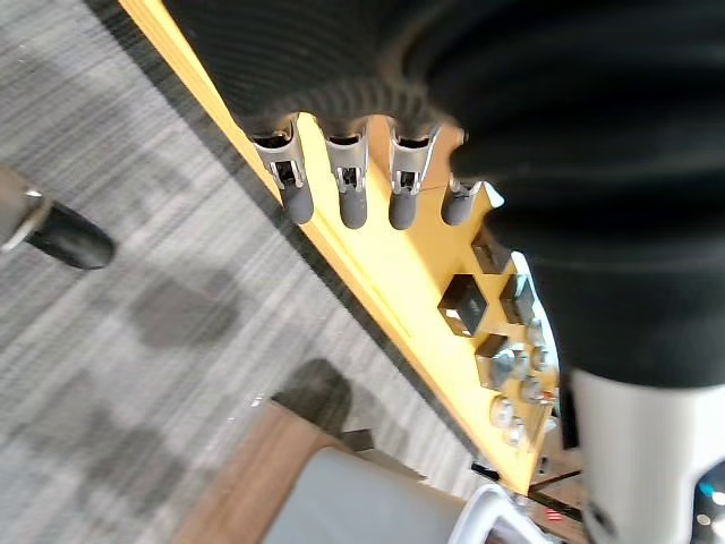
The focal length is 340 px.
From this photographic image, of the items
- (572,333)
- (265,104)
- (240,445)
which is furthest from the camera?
(240,445)

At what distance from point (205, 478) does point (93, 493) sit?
166mm

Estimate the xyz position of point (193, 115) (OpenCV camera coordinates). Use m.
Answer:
(-0.294, -0.269, 0.551)

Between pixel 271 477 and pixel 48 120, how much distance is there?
60.1 centimetres

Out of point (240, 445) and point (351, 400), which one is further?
point (351, 400)

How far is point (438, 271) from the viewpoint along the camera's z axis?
71.4 cm

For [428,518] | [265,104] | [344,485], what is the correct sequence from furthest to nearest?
[344,485], [428,518], [265,104]

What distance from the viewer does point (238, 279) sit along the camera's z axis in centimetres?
62.3

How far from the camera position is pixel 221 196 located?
0.591 m

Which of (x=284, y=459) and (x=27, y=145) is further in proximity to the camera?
(x=284, y=459)

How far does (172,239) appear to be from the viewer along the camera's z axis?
545 millimetres

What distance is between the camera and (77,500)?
1.574ft

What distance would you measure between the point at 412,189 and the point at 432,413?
1112 millimetres

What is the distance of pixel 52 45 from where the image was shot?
43.1 cm

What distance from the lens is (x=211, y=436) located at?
0.613 metres

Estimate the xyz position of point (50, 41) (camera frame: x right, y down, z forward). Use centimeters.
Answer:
(-42.0, -31.0, 42.9)

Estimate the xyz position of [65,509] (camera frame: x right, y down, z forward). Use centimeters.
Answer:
(-43.5, 31.8, 46.9)

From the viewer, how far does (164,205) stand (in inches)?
21.02

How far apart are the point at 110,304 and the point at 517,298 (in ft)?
2.870

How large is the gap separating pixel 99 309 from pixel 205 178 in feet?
0.834

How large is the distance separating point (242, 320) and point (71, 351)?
24.1cm

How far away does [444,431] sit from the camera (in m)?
1.213

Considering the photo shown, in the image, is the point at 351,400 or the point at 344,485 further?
the point at 351,400
